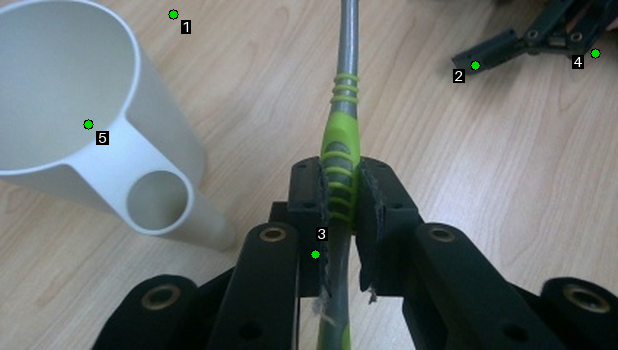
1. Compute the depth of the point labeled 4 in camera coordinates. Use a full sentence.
The point labeled 4 has a depth from the camera of 247 mm.
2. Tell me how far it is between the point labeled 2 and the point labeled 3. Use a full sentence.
The segment joining the point labeled 2 and the point labeled 3 has a length of 204 mm.
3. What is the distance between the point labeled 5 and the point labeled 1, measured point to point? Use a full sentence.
The distance of the point labeled 5 from the point labeled 1 is about 118 mm.
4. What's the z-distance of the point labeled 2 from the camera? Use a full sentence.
The z-distance from the camera to the point labeled 2 is 217 mm.
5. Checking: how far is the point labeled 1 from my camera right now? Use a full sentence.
The distance between the lens and the point labeled 1 is 244 mm.
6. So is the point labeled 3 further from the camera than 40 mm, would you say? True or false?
True
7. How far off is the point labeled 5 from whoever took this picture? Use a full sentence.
From the viewpoint of this photo, the point labeled 5 is 179 mm away.
